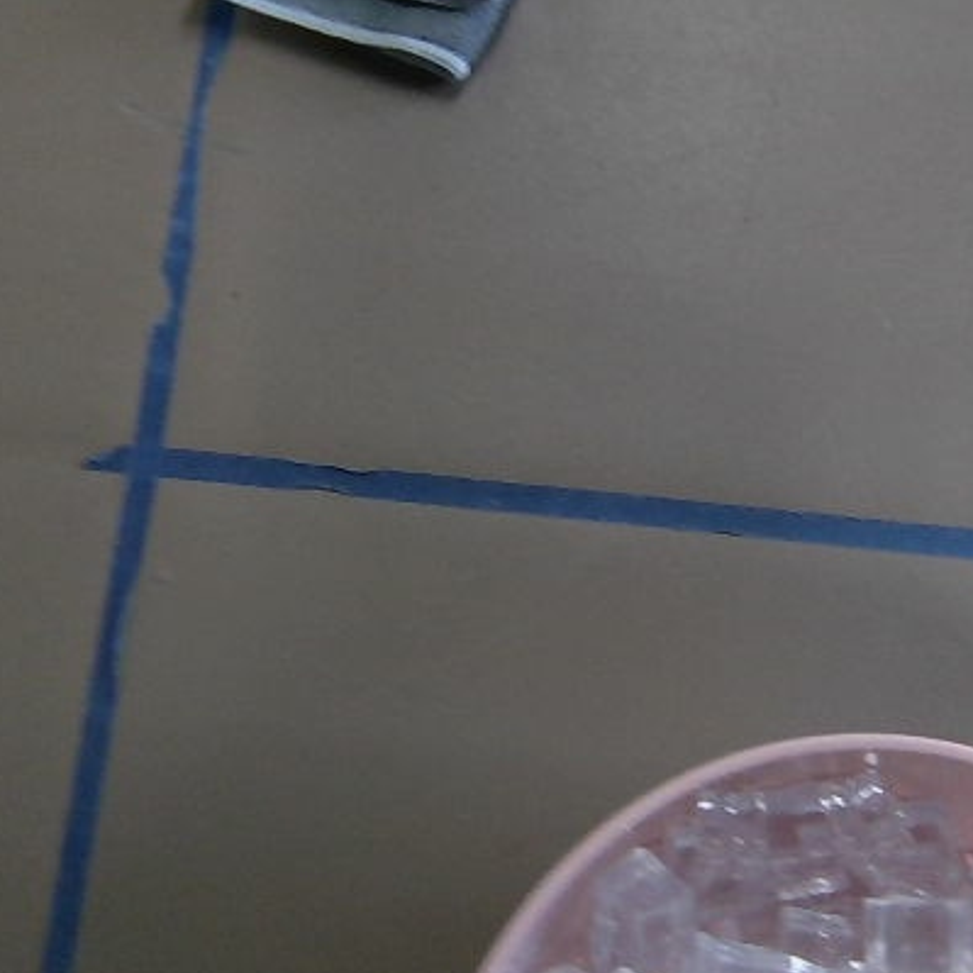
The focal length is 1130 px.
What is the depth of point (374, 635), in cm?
36.1
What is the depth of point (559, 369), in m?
0.372
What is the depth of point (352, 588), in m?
0.362
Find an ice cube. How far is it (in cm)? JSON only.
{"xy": [642, 927], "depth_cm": 30.8}
